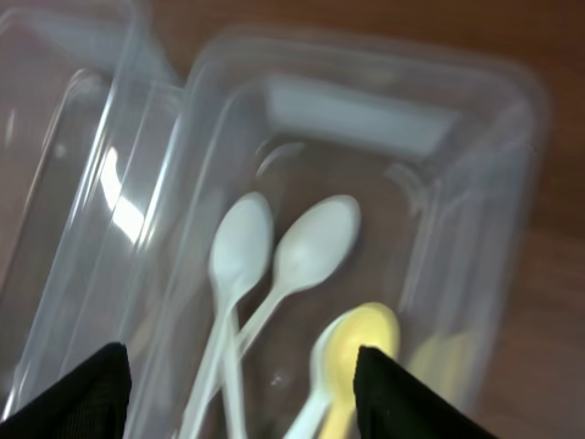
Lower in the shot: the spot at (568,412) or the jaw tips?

In the shot, the spot at (568,412) appears lower than the jaw tips.

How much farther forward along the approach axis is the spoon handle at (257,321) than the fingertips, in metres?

Estimated 0.12 metres.

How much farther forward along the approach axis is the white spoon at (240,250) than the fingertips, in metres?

Estimated 0.13 metres.

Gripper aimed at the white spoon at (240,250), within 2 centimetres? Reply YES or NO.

NO

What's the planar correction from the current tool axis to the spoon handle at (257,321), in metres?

Go 0.01 metres right and 0.09 metres down.

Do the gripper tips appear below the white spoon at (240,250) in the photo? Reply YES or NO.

YES.

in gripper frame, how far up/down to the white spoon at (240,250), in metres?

You'd move 0.04 metres down.

